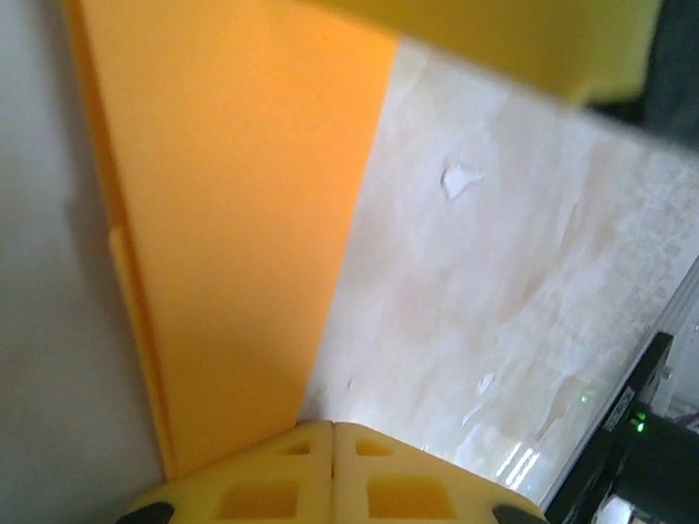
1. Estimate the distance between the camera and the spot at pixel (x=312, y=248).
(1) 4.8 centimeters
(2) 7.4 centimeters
(2) 7.4 centimeters
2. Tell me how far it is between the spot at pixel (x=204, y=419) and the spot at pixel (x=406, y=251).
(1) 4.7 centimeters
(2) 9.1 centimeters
(1) 4.7 centimeters
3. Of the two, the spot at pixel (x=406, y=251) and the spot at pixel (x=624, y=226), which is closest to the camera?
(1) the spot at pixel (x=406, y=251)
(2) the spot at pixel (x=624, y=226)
(1) the spot at pixel (x=406, y=251)
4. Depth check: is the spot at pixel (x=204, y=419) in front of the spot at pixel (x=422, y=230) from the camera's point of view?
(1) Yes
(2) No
(1) Yes
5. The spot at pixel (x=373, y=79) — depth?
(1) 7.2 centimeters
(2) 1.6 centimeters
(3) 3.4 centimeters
(1) 7.2 centimeters
